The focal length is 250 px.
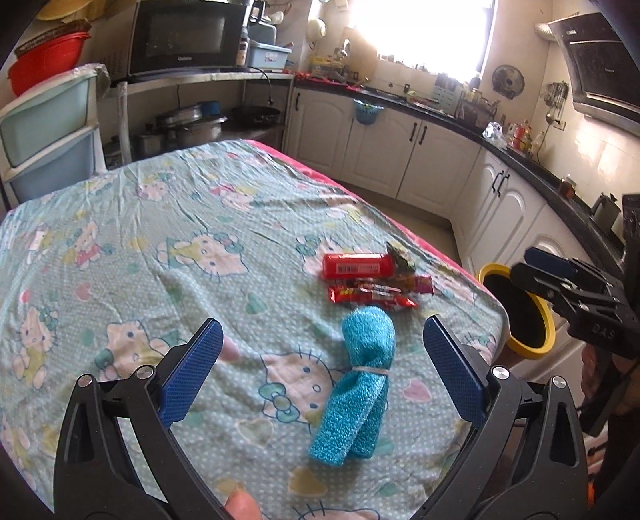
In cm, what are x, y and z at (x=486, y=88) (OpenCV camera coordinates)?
(133.3, -132.9, 129.2)

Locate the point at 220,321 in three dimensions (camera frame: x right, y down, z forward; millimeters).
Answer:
(-105, 70, 238)

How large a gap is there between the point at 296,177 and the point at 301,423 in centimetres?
46.7

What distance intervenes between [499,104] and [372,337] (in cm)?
217.1

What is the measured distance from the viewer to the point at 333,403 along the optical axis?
17.6 centimetres

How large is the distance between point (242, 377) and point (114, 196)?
438 millimetres

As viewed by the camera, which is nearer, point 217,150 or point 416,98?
point 217,150

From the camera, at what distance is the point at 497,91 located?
49.47 inches

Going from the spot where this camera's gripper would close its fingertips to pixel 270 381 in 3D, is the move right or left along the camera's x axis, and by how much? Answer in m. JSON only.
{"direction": "left", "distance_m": 0.045}

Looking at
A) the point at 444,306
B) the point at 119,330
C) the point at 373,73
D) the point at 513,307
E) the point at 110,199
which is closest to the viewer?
the point at 119,330

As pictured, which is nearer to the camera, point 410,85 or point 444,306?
point 444,306

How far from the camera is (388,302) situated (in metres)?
0.284

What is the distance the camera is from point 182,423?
0.149m

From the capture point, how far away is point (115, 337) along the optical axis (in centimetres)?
18.4

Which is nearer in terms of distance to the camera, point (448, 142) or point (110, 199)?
point (110, 199)

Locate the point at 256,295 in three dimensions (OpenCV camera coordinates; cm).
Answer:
(-7.3, 4.6, 27.6)

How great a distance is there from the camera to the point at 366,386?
0.553 feet

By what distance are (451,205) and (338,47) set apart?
1371 mm

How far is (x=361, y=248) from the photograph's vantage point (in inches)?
15.00

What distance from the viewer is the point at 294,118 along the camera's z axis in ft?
4.826

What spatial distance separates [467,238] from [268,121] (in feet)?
4.404

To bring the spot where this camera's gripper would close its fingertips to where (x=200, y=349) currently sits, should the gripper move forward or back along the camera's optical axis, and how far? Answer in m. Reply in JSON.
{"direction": "back", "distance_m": 0.044}

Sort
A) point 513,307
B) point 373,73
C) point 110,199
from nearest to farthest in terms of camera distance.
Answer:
point 110,199 → point 513,307 → point 373,73

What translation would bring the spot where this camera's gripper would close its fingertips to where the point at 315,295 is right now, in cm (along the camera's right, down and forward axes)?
(-0.5, 1.3, 16.2)

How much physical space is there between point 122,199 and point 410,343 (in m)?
0.539

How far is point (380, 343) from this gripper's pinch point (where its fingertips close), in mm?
92

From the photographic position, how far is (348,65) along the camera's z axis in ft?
4.906
